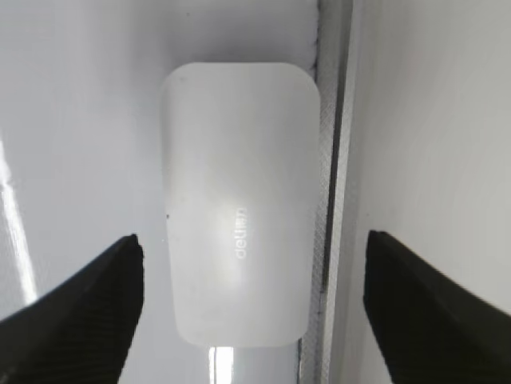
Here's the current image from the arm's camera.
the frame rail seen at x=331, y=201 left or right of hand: right
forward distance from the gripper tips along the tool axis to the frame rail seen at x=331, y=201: 7.3 centimeters
